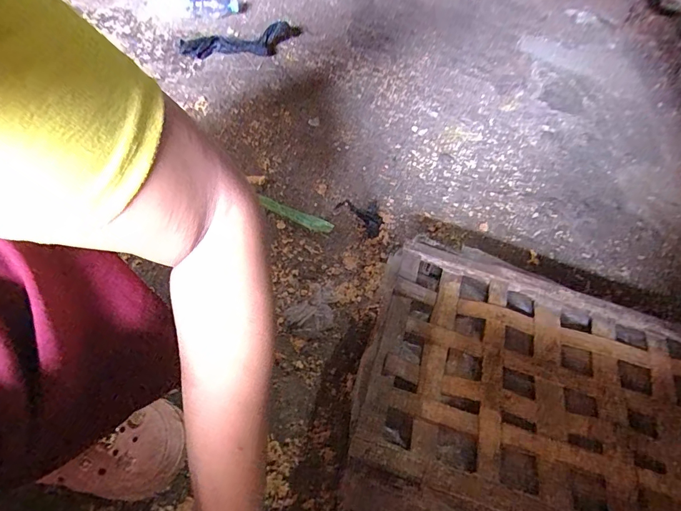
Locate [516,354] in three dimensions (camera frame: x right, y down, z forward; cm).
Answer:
(23.2, 13.1, 53.5)

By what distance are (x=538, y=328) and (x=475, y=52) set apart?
91.0 cm

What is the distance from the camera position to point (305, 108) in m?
0.998

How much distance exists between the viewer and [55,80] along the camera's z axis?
0.164 m

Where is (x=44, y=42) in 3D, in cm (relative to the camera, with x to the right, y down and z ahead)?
(-12.0, -8.6, 16.4)

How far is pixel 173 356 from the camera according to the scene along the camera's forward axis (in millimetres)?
391

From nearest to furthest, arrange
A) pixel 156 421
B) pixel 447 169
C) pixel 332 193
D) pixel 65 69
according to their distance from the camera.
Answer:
pixel 65 69, pixel 156 421, pixel 332 193, pixel 447 169

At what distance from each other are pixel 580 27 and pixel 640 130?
0.571 meters

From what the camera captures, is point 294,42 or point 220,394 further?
point 294,42

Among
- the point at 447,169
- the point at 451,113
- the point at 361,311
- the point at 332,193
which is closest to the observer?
the point at 361,311

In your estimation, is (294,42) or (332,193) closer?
(332,193)

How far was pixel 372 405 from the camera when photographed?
1.550 feet

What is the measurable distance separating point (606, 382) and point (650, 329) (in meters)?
0.120

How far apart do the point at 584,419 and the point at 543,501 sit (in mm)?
117

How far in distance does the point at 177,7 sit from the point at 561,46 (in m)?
1.116

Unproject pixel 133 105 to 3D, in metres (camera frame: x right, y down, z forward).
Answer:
(-0.101, -0.074, 0.199)

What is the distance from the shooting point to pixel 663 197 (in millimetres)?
867

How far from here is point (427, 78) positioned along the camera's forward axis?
1097mm

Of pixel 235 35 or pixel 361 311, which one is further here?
pixel 235 35

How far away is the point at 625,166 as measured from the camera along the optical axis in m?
0.916

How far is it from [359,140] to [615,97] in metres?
0.705

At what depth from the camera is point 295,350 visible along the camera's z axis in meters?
0.620

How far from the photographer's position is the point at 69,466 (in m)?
0.419
